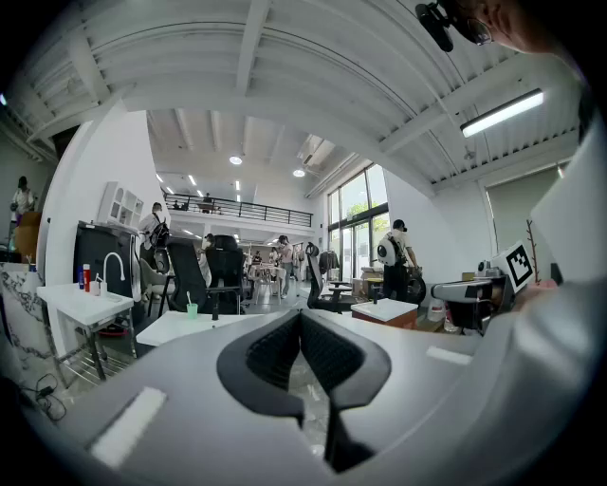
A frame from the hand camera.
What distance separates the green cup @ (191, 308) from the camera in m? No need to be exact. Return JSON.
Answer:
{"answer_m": 0.7}
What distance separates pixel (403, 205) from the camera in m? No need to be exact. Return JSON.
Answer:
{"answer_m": 3.2}
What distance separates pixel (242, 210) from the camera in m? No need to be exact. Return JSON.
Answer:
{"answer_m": 6.2}
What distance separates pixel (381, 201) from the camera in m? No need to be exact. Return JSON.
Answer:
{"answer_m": 4.1}
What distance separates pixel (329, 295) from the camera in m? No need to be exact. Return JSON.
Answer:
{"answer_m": 1.8}
